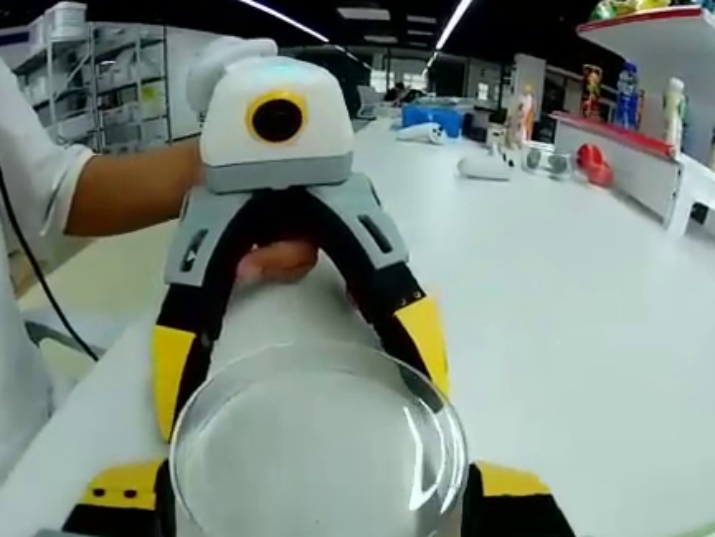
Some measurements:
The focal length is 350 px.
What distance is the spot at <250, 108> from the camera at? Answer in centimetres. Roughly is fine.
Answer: 14cm
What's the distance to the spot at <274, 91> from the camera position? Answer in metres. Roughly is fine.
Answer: 0.14m
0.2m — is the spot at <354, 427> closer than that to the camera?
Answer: yes
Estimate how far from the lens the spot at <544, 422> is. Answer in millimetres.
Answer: 138mm
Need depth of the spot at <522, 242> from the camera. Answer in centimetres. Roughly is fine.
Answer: 33cm
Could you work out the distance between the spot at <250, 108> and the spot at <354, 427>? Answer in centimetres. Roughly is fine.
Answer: 14cm
